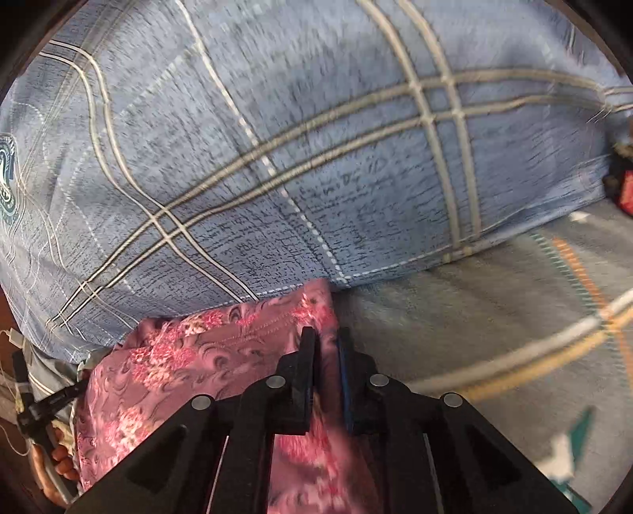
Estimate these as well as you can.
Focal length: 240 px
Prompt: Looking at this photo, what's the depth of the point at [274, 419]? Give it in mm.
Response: Around 65 mm

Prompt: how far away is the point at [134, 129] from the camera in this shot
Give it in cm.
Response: Around 6.7 cm

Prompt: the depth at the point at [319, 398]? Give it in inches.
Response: Around 3.4 in

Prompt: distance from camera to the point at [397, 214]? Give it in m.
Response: Around 0.094 m

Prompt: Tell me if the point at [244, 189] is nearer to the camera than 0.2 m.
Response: Yes

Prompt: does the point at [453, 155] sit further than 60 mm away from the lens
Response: Yes

